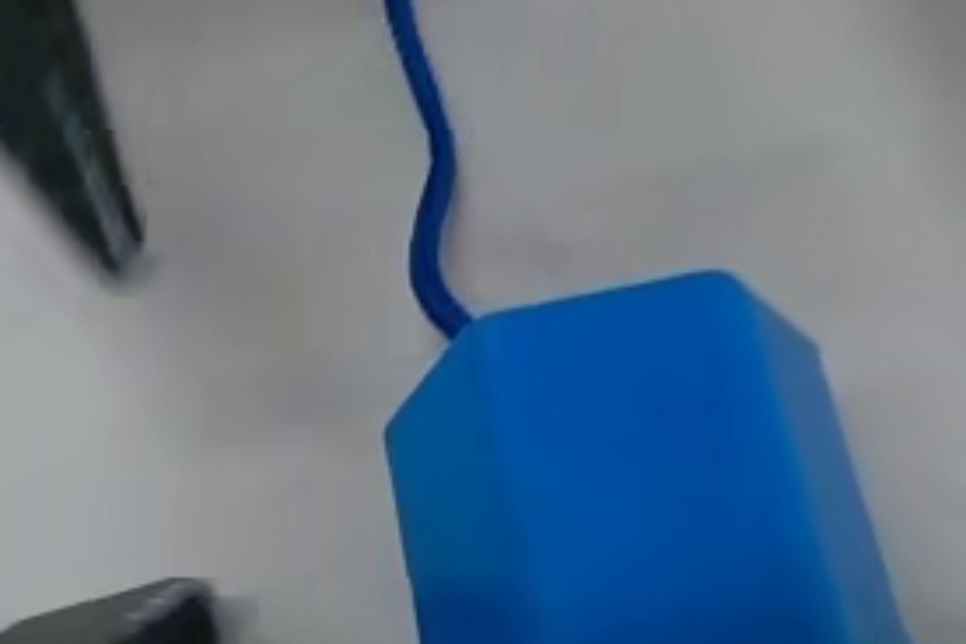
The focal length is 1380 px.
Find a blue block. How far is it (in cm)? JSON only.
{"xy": [645, 554], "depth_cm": 8.5}
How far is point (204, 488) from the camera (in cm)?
10.9
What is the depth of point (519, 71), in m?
0.122
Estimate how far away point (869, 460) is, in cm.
10.7
